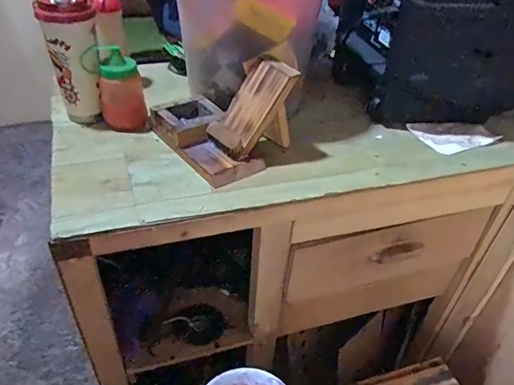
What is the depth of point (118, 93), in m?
0.718
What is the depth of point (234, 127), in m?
0.637
